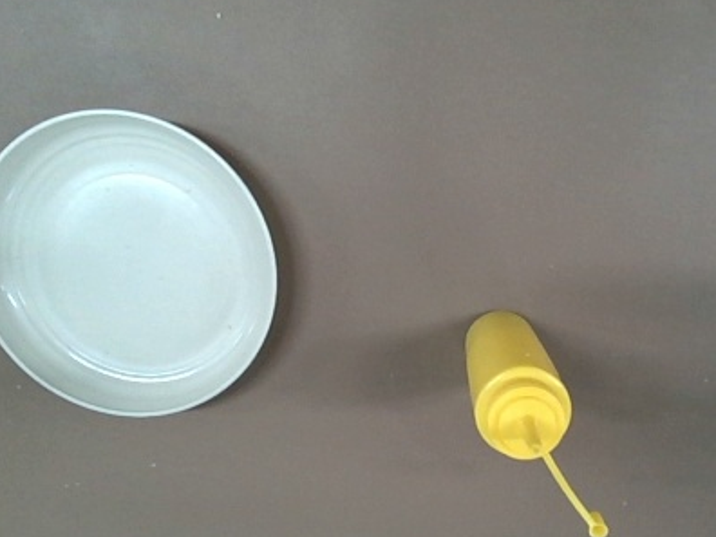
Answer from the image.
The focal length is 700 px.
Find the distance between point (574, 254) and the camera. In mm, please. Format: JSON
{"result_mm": 452}
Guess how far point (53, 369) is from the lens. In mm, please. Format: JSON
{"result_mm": 490}
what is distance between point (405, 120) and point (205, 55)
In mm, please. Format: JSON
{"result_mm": 131}
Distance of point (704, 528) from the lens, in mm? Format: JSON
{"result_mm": 474}
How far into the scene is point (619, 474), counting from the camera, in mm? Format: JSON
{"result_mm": 475}
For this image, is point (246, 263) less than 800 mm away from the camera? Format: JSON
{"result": true}
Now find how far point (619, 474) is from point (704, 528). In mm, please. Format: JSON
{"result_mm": 79}
